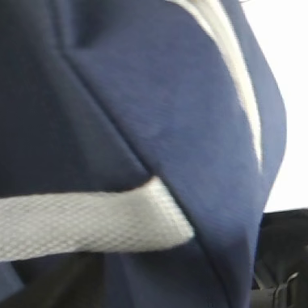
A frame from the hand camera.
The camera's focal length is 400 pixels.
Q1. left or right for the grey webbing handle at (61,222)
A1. The side of the gripper that the grey webbing handle at (61,222) is on is the left.

